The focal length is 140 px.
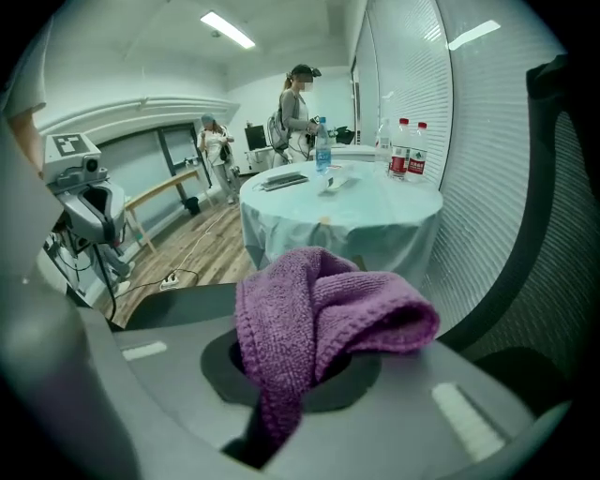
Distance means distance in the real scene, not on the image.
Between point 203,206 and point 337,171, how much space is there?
289.8cm

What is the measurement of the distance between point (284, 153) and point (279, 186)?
44.94 inches

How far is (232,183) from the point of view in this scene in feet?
7.170

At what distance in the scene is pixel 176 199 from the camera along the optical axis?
235.5cm

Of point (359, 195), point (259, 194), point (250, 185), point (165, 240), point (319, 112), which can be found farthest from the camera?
point (319, 112)

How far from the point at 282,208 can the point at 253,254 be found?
0.920ft

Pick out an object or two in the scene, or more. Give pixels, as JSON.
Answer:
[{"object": "chair", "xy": [177, 305]}, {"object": "cloth", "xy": [320, 314]}]

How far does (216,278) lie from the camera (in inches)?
42.37

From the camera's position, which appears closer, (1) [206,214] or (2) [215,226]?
(2) [215,226]

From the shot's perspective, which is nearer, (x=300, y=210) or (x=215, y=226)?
(x=300, y=210)

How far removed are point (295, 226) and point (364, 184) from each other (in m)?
0.306

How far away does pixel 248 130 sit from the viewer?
2.525 m

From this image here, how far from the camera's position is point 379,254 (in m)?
0.295

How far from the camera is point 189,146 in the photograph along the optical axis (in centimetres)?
257.6

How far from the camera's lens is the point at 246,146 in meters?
3.423

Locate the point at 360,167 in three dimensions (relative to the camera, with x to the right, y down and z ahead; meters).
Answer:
(0.319, -0.336, 0.639)

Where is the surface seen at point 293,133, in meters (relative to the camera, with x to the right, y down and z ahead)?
(-0.030, -0.908, 1.121)

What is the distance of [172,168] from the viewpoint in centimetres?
209.8
